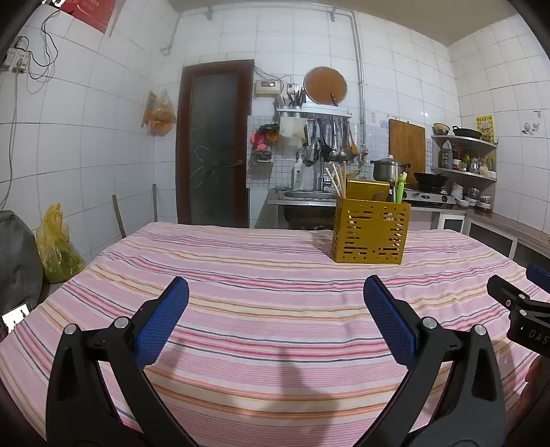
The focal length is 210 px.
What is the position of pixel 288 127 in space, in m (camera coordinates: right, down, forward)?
(0.098, -0.658, 1.429)

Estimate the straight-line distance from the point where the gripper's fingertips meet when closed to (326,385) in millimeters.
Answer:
125

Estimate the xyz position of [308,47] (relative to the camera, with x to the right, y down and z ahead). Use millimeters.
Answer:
(298, -1506, 1398)

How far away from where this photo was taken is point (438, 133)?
148.7 centimetres

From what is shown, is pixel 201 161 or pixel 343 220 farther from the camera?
pixel 201 161

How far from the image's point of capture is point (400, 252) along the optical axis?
0.386 metres

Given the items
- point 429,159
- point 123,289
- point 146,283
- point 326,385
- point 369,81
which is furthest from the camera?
point 429,159

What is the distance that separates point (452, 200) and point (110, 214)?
246.3 centimetres

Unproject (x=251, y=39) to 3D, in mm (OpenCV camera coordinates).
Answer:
(-207, -1608, 1380)

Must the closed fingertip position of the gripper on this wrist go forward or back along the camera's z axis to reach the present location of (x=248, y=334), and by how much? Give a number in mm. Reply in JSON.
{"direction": "forward", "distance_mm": 83}

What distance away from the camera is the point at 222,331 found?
21.2cm

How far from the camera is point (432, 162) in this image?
1.612 metres

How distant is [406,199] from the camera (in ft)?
3.889

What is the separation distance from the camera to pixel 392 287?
0.298 metres

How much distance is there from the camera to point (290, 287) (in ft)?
1.033

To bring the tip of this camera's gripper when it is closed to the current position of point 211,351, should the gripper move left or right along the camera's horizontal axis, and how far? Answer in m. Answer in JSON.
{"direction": "left", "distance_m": 0.066}

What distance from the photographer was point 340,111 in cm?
149.0

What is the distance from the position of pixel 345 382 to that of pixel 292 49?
205.8cm

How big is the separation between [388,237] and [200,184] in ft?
5.358

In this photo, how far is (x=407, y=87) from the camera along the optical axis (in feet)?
4.763

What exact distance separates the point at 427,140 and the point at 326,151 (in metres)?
1.140

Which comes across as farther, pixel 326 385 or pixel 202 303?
pixel 202 303

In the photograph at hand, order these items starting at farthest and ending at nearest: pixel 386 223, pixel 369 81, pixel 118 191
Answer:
pixel 369 81
pixel 118 191
pixel 386 223

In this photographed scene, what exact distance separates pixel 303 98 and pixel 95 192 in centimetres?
165.1

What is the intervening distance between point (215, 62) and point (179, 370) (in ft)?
6.704

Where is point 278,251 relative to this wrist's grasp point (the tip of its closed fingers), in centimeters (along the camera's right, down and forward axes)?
(0.9, 3.3, 31.4)
